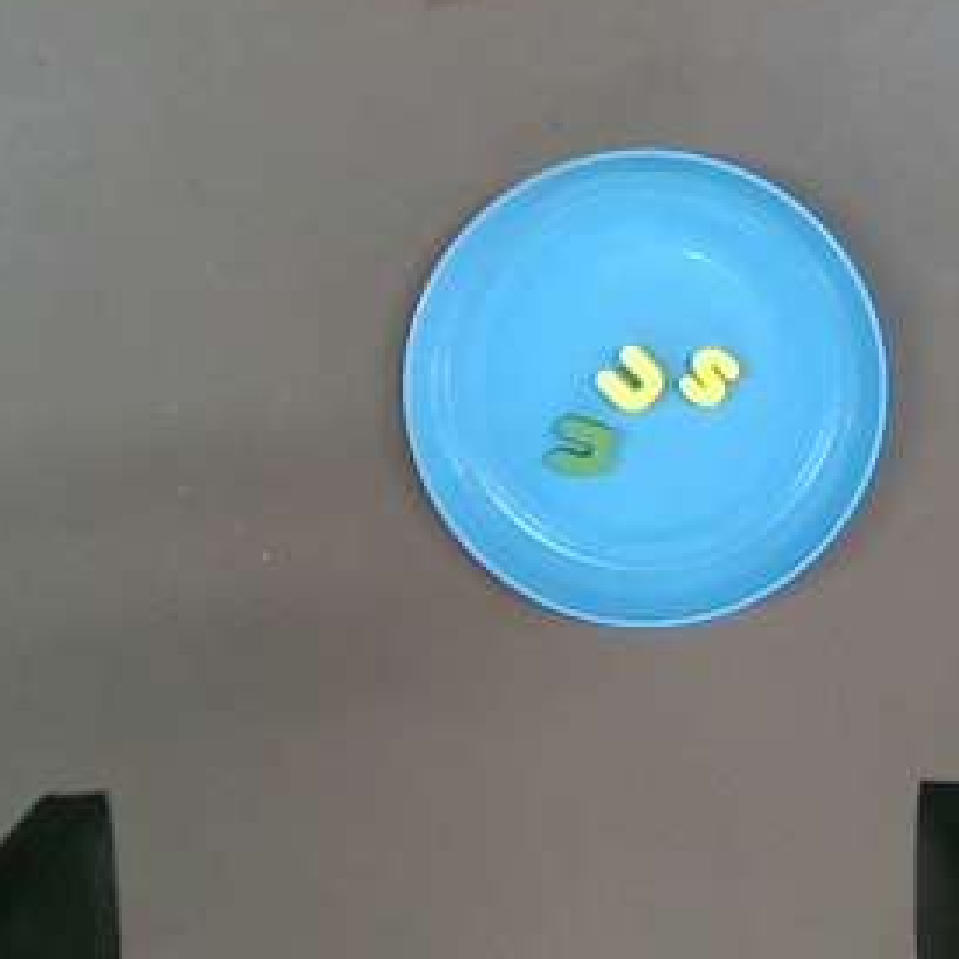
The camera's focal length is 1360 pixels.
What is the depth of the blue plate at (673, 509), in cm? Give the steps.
Real size: about 19.7 cm
Edges: (404, 388), (883, 388)
Size in pixels = 883 - 404 = 479 px
Distance from the camera = focal length * real size / size in pixels = 1360 * 19.7 / 479 = 55.9 cm
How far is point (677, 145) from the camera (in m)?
0.570
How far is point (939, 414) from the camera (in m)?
0.579
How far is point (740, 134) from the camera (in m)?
0.569
